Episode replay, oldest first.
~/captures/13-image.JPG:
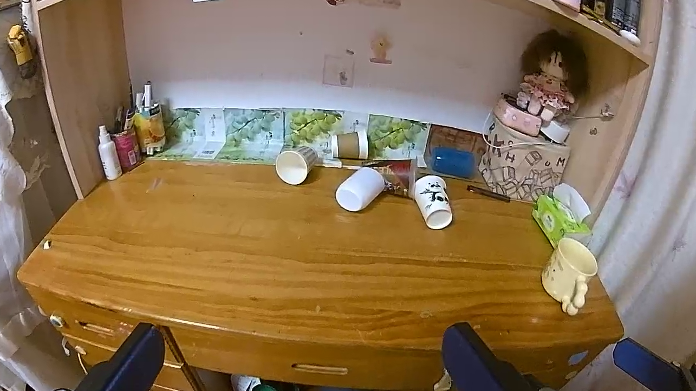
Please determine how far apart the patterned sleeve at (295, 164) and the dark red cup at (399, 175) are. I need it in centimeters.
20.8
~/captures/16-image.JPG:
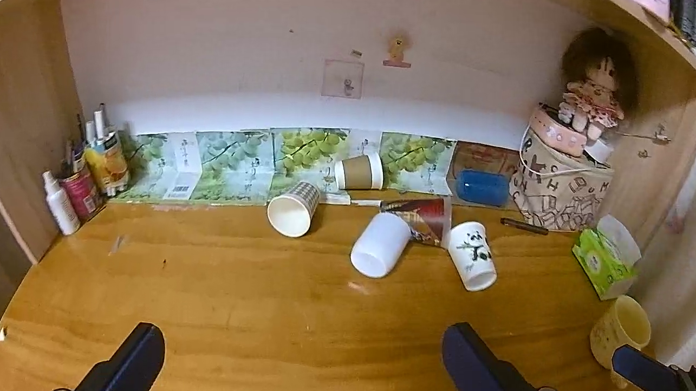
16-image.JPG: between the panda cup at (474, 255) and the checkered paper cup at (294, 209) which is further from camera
checkered paper cup
